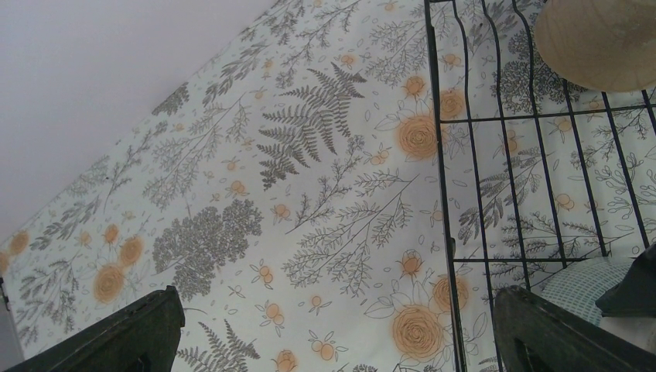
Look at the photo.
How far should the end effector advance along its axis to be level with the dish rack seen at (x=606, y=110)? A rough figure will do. approximately 21 centimetres
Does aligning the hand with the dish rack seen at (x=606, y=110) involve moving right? yes
